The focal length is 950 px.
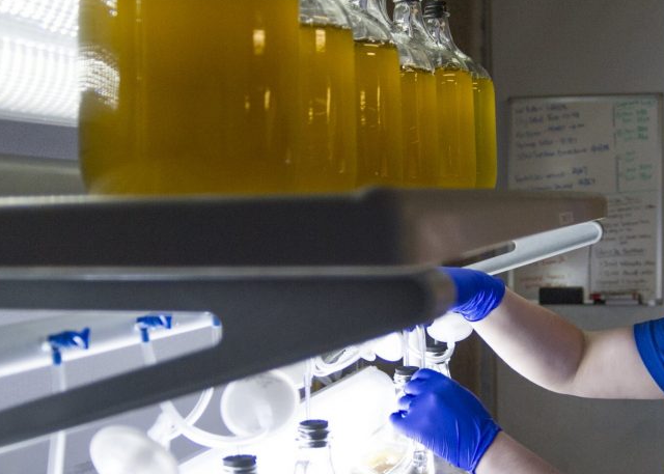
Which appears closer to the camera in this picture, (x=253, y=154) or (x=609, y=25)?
(x=253, y=154)

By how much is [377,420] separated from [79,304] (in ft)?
2.61

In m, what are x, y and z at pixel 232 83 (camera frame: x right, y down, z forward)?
(-0.06, -0.10, 0.62)

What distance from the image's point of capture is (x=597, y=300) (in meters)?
3.29

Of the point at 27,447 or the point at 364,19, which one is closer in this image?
the point at 364,19

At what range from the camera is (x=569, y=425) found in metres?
3.29

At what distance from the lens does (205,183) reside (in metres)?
0.61

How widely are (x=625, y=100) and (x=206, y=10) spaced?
9.39 ft

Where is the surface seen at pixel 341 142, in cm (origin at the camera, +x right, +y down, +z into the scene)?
(1, -8, 80)

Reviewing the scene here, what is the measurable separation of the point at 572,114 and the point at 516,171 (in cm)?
28

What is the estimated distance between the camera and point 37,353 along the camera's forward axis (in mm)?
735

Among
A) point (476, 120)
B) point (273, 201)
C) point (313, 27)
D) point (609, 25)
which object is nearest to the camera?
point (273, 201)

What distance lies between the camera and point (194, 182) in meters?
0.61

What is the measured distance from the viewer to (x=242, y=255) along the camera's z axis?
0.45 meters

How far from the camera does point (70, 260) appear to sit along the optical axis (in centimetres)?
50

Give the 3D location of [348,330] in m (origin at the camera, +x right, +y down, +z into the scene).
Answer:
(0.01, 0.06, 0.56)

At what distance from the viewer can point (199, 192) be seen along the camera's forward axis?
61 cm

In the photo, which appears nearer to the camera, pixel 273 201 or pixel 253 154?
pixel 273 201

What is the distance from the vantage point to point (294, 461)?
1.06 m

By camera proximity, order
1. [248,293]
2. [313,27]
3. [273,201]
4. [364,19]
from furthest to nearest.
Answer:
[364,19] > [313,27] > [248,293] > [273,201]

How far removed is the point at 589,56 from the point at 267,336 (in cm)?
294

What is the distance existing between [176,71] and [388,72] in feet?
1.25

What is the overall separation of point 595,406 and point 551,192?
2.65 m
